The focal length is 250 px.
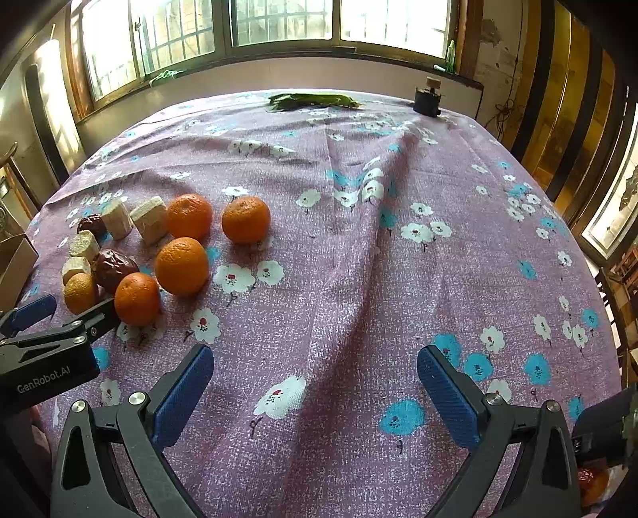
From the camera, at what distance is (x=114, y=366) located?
107 mm

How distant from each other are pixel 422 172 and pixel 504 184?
0.137m

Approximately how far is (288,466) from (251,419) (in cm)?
2.3

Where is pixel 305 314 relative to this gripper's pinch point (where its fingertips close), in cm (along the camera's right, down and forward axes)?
(-0.7, -1.5, 0.1)

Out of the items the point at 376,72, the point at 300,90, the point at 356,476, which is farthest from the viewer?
the point at 376,72

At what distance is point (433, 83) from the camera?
355 mm

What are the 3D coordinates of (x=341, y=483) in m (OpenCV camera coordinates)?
(0.012, 0.095, 0.081)

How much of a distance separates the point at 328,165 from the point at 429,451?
23.9 cm

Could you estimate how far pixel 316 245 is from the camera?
16.6 cm

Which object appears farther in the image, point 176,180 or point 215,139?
point 215,139

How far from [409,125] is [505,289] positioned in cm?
29.7

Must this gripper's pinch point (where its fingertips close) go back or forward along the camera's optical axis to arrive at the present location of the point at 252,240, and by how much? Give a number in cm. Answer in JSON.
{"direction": "forward", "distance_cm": 3.0}

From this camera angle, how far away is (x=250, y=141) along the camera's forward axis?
9.96 inches

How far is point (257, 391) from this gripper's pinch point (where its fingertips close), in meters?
0.042

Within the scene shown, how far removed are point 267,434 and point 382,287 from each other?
0.105m

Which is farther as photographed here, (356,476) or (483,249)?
(483,249)

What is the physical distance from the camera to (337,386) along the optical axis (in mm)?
110

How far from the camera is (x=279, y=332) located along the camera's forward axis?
0.418ft

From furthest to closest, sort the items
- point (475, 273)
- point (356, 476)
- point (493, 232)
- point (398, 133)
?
point (398, 133) > point (493, 232) > point (475, 273) > point (356, 476)

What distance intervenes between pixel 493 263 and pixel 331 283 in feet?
0.450

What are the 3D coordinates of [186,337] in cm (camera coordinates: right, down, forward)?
(-7.4, 3.6, 12.2)

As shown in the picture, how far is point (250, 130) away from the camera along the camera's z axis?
0.299 metres

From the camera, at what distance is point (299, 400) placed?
0.080 meters

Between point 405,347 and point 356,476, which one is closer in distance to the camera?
point 356,476

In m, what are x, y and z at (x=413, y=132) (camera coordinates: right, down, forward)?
(0.144, -0.210, 0.295)

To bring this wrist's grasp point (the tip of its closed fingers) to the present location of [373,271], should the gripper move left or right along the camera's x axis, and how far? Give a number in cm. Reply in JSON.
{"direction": "right", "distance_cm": 3.5}

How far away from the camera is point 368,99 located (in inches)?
17.13
